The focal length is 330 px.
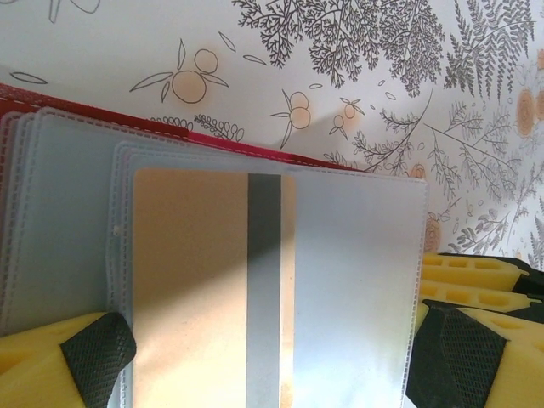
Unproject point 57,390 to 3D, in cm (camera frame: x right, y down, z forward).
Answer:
(-4.6, 3.9, 6.9)

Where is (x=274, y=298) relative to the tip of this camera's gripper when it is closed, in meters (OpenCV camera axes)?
(-0.002, -0.001, 0.025)

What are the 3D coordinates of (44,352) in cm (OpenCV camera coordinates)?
(-4.8, 3.1, 6.8)

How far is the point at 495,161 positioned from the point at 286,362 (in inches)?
9.03

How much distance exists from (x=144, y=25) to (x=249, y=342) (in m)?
0.107

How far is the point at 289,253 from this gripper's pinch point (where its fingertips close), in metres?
0.032

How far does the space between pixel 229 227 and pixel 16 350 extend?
59mm

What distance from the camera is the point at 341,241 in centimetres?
13.9

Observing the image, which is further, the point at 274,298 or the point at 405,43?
the point at 405,43

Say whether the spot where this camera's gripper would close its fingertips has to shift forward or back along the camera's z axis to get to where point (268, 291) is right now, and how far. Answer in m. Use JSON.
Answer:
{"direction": "forward", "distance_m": 0.023}

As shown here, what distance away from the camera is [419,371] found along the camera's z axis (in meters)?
0.121

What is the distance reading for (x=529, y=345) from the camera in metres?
0.067

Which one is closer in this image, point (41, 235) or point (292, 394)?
point (41, 235)

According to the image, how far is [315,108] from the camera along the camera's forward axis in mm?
141

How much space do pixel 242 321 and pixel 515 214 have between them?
284 millimetres

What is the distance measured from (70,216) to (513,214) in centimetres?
32.8

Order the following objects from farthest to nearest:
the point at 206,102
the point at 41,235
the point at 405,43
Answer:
1. the point at 405,43
2. the point at 206,102
3. the point at 41,235

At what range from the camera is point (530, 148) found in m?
0.296

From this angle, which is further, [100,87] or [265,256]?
[265,256]

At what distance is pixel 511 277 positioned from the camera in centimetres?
13.8

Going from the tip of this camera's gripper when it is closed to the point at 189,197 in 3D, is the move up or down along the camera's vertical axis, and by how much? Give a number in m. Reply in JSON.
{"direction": "up", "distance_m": 0.036}

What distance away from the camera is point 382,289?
5.81 inches

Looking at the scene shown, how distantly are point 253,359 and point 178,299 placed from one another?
38 mm

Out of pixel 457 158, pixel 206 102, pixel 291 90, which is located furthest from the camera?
pixel 457 158

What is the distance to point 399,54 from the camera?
17.3 cm

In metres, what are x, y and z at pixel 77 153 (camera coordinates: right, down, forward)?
(-0.052, -0.013, 0.086)

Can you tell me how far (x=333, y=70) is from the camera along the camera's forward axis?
14.6cm
